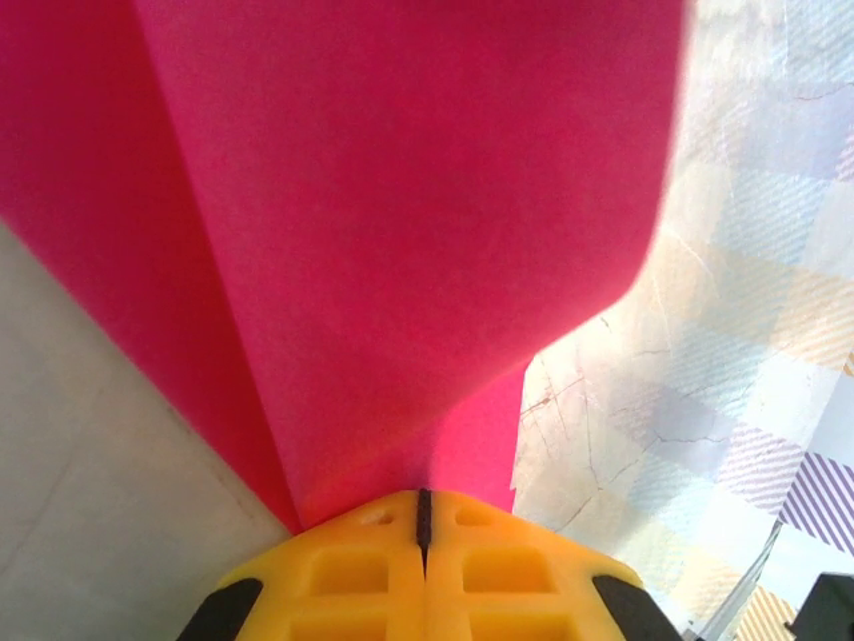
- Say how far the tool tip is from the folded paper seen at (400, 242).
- Approximately 5.1 cm.
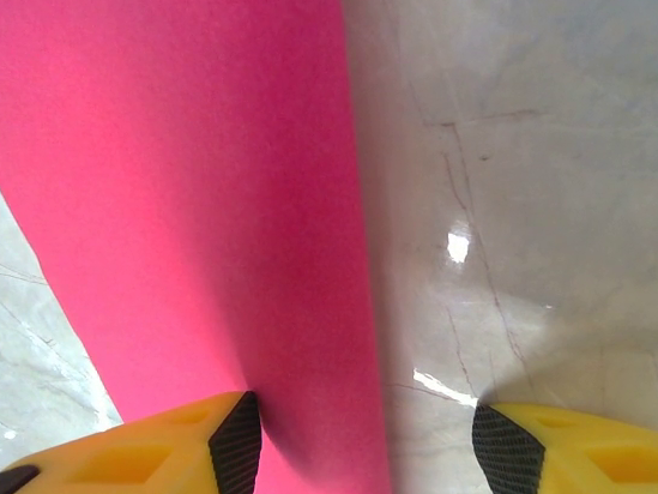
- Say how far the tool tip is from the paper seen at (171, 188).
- Approximately 5.8 cm.
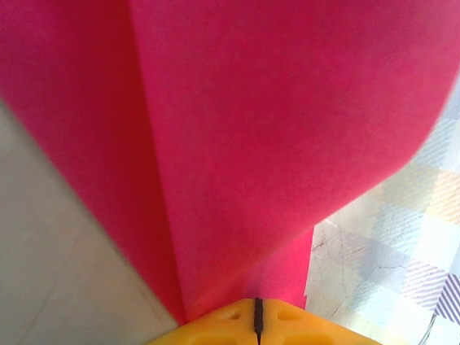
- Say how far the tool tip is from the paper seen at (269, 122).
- Approximately 5.6 cm.
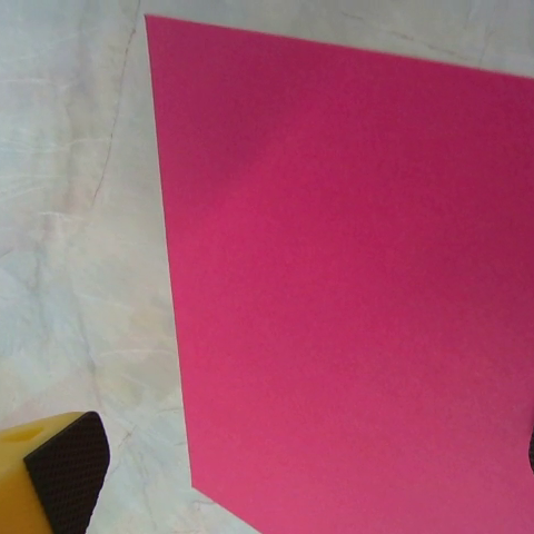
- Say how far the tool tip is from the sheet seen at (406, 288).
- Approximately 3.6 cm.
